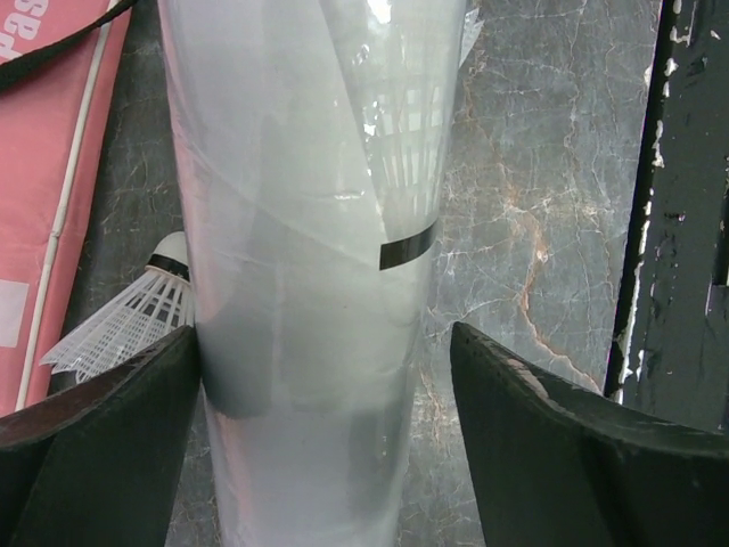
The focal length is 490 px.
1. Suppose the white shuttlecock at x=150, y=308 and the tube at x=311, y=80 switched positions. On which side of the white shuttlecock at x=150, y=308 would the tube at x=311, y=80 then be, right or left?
left
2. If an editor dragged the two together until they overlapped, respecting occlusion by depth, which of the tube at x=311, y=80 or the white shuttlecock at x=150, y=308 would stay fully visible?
the tube
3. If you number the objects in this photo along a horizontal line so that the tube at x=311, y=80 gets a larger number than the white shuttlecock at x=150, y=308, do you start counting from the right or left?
left
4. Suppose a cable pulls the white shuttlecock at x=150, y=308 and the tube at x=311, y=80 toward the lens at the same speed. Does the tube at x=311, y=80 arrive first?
yes
